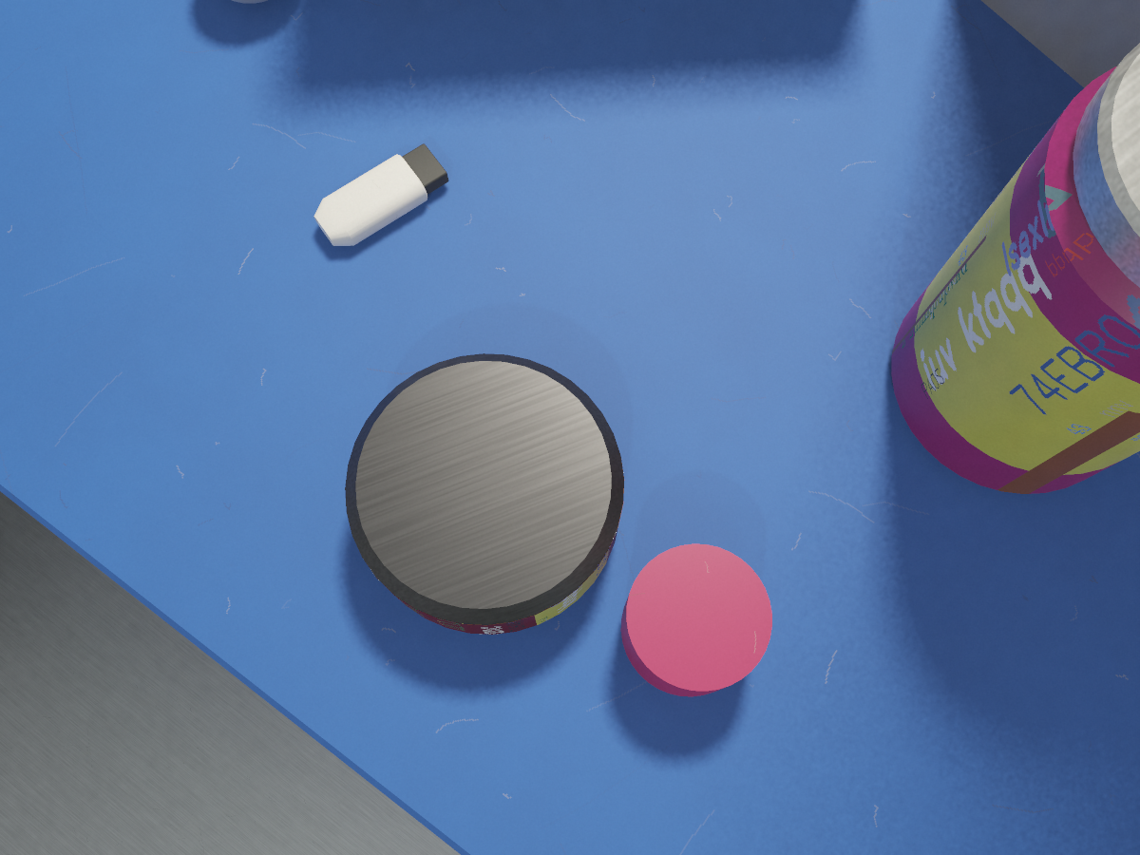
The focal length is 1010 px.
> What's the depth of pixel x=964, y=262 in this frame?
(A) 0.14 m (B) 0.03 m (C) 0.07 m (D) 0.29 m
D
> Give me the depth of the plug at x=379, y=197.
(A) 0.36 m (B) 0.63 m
A
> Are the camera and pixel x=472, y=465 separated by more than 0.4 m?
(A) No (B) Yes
A
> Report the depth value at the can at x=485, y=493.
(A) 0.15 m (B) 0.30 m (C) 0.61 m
B
